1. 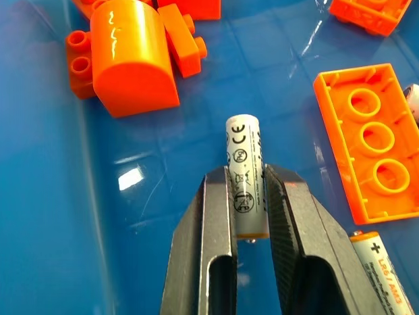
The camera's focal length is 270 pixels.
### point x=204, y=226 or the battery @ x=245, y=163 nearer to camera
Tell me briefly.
Point x=204, y=226, I think.

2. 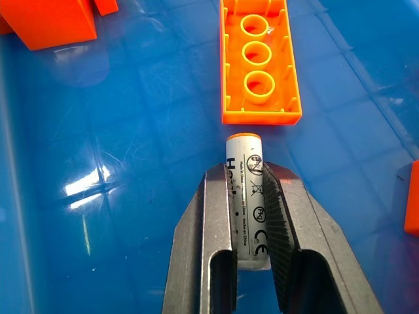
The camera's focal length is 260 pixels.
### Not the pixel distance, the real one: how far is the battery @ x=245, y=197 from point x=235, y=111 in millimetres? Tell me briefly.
They're about 37mm apart.

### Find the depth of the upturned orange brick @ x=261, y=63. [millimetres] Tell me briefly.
About 114mm from the camera.

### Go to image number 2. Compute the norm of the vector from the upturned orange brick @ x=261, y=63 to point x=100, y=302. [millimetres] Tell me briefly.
It's about 115mm.

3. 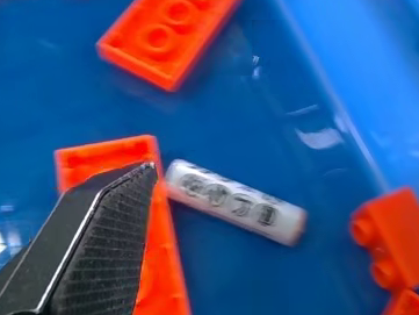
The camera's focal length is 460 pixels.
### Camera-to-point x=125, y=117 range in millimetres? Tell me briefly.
Its depth is about 167mm.

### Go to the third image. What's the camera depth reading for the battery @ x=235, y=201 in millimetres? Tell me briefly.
It's roughly 149mm from the lens.

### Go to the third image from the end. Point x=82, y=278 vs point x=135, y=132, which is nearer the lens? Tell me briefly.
Going with point x=82, y=278.

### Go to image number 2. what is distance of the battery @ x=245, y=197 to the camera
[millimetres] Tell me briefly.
I'd estimate 90mm.

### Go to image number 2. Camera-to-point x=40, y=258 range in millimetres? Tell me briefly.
Looks like 95mm.

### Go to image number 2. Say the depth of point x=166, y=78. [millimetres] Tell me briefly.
The depth is 127mm.

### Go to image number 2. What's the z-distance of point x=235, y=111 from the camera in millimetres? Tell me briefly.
That's 107mm.

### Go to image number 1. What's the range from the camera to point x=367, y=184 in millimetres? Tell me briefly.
103mm or so.

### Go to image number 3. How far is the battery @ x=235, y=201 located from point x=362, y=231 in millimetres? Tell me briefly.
~43mm

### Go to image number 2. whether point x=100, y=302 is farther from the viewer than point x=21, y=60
no

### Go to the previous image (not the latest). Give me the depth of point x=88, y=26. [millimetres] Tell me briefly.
Roughly 124mm from the viewpoint.

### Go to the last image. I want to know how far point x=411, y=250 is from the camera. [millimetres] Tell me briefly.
Point x=411, y=250 sits about 141mm away.

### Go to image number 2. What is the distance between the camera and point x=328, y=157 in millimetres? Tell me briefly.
The camera is 115mm from point x=328, y=157.

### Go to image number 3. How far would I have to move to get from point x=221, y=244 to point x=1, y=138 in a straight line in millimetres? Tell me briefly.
Looks like 83mm.

